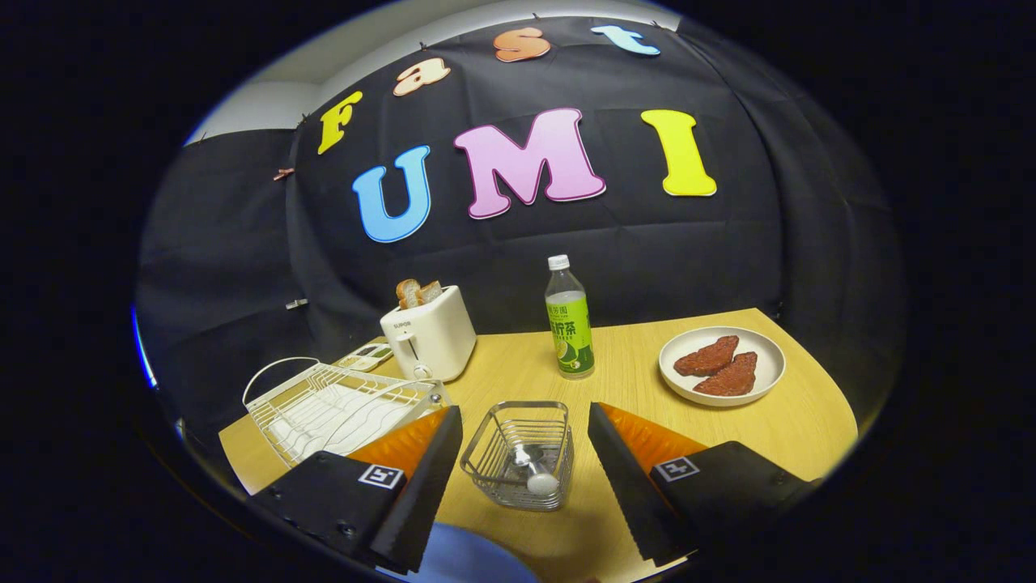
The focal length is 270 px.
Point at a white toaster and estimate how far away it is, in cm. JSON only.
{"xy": [429, 336], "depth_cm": 42.2}
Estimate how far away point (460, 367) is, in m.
0.47
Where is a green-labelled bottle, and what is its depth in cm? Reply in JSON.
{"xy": [569, 321], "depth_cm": 35.9}
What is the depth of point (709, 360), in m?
0.30
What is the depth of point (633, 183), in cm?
51.9
